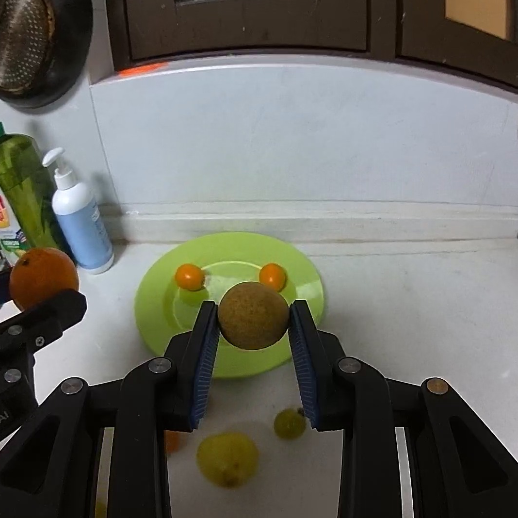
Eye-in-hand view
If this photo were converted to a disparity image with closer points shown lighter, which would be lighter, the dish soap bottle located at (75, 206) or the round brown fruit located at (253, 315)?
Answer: the round brown fruit
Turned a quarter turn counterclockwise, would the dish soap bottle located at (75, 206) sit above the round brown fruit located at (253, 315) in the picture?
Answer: no
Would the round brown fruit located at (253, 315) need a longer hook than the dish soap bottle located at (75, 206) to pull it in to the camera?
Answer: no
